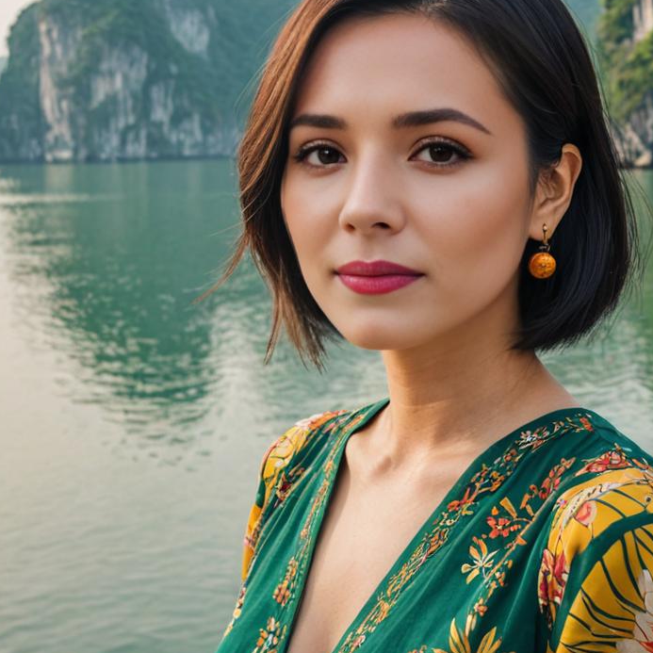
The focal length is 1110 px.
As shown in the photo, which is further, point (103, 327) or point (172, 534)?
point (103, 327)

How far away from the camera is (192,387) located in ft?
35.9

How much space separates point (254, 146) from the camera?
129 cm

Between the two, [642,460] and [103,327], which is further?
[103,327]

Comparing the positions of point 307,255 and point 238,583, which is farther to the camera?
point 238,583

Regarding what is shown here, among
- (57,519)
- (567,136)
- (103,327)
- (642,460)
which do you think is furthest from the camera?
(103,327)

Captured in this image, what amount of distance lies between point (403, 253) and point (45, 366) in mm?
11584

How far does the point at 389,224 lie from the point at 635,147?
48650 millimetres

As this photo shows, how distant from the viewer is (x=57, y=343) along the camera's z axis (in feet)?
44.0

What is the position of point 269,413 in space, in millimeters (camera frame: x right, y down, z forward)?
(-504, 774, 9919)

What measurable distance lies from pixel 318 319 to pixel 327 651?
505 mm

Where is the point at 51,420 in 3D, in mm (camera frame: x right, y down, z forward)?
(-2444, 836, 9947)

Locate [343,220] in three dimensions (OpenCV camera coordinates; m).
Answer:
(0.02, -0.11, 1.15)

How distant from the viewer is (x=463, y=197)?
3.73ft

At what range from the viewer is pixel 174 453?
883 centimetres

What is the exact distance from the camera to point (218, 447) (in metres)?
8.94

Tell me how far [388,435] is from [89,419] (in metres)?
8.76

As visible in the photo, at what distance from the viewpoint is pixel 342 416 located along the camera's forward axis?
1.57m

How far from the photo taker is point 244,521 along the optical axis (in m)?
7.31

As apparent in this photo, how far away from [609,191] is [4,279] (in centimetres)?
1864

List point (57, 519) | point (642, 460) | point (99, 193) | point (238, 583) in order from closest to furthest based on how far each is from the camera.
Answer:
point (642, 460) → point (238, 583) → point (57, 519) → point (99, 193)

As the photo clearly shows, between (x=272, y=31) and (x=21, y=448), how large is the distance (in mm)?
7972

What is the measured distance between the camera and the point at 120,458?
28.4 feet
